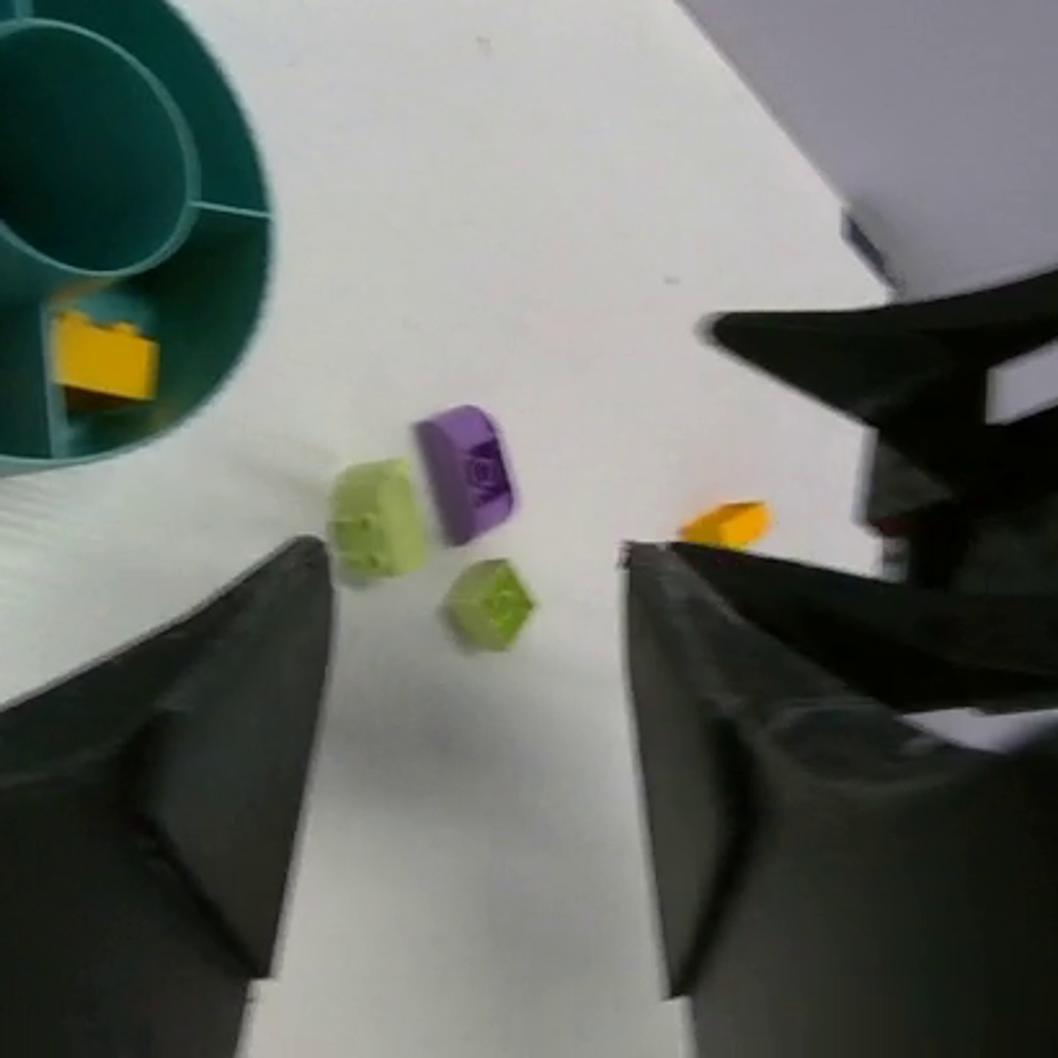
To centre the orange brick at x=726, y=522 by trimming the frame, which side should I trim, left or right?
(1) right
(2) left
2

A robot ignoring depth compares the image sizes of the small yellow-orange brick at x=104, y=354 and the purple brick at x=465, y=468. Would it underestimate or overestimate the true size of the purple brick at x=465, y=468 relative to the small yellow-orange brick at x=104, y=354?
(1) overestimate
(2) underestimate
2

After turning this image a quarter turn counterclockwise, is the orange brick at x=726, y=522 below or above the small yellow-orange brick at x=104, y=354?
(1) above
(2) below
1

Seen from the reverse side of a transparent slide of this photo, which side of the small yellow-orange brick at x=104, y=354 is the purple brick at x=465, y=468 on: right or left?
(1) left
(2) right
1

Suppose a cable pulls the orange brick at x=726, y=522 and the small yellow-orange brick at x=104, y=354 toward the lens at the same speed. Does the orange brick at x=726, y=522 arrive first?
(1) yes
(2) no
2

